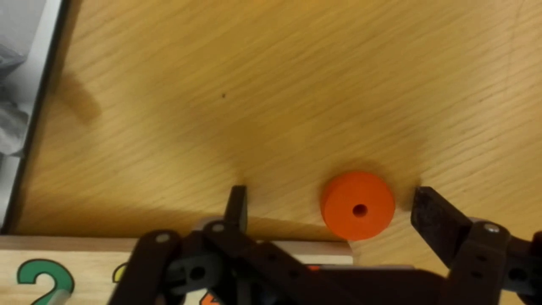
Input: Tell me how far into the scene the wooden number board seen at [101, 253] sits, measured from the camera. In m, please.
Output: 0.153 meters
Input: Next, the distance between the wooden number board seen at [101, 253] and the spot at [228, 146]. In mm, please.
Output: 82 millimeters
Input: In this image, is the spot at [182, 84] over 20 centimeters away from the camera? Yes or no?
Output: No
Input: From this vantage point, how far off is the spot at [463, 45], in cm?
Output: 13.7 centimeters
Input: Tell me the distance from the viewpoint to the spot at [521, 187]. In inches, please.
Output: 6.4 inches
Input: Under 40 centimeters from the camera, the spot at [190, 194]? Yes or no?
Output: Yes
